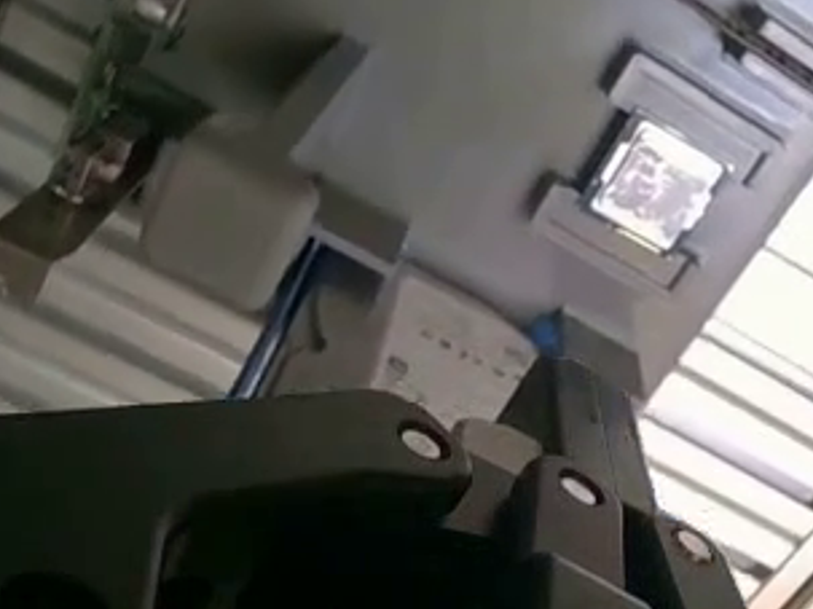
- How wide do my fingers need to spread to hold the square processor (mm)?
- Approx. 36 millimetres.
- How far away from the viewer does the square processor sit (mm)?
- Approx. 337 millimetres.
